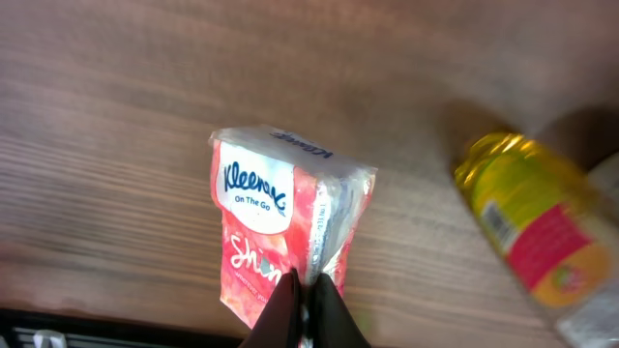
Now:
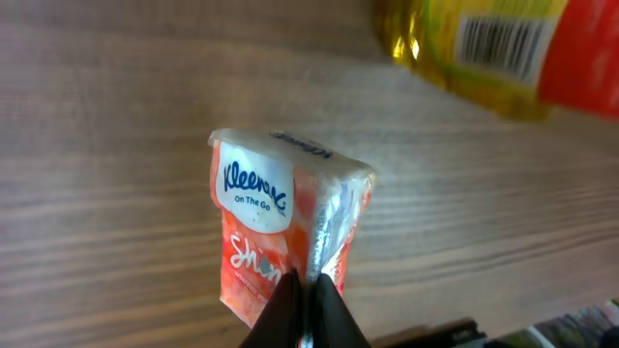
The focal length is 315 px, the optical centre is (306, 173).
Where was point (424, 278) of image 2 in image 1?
[439, 319]
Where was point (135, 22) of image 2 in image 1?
[325, 147]
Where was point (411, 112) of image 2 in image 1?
[459, 216]
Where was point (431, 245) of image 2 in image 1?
[451, 298]
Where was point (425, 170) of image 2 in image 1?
[459, 250]
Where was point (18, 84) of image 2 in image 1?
hidden
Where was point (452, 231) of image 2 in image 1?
[469, 294]
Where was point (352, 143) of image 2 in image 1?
[415, 223]
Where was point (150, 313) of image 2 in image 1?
hidden
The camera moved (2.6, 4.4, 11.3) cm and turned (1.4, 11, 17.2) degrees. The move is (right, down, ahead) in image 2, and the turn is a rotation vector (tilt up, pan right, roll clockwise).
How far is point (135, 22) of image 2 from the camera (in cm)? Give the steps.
Same point in image 1: (325, 147)
Lens distortion: small
Corrected for the turn = (325, 147) rotated by (-1.4, -11, -17.2) degrees = (258, 159)
Disparity in y = 159 - 22 = 137 px
Pixels from centre = 159 - 173 = -14 px
Depth = (focal length × move down - pixels from centre × move ahead) / disparity = (315 × 4.4 - (-14) × 11.3) / 137 = (1386 - (-158.2)) / 137 = 1544.2 / 137 = 11.3 cm
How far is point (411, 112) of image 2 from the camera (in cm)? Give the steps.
Same point in image 1: (459, 216)
Lens distortion: small
Corrected for the turn = (459, 216) rotated by (-1.4, -11, -17.2) degrees = (397, 185)
Disparity in y = 185 - 112 = 73 px
Pixels from centre = 185 - 173 = 12 px
Depth = (focal length × move down - pixels from centre × move ahead) / disparity = (315 × 4.4 - 12 × 11.3) / 73 = (1386 - 135.6) / 73 = 1250.4 / 73 = 17.1 cm
